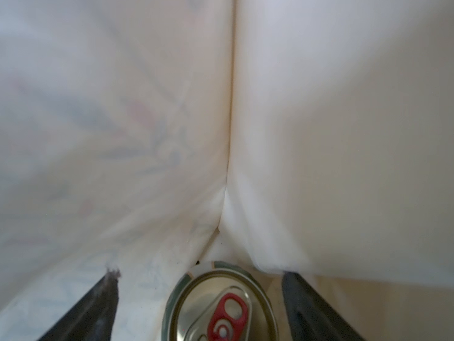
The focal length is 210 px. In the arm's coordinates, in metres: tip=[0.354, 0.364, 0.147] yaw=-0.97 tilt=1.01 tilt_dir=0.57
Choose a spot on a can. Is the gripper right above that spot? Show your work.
Can: pixel (219, 316)
Where the gripper would land: (198, 286)
Gap right in the image ~ 0.010 m
Gap up in the image ~ -0.013 m
Image right, in the arm's axes = (cos(yaw), sin(yaw)) = (cos(-0.97), sin(-0.97)) = (0.565, -0.825)
Image up, in the arm's axes = (-sin(yaw), cos(yaw)) = (0.825, 0.565)
Move = gap right * image right + gap up * image up = 0.010 * (0.565, -0.825) + (-0.013) * (0.825, 0.565) = (-0.005, -0.016) m
Goal = tip + move = (0.354, 0.364) + (-0.005, -0.016) = (0.349, 0.348) m
Length of the move = sqrt((-0.005)**2 + (-0.016)**2) = 0.017 m
Lined up (within 0.02 m)? 0.017 < 0.02, so yes
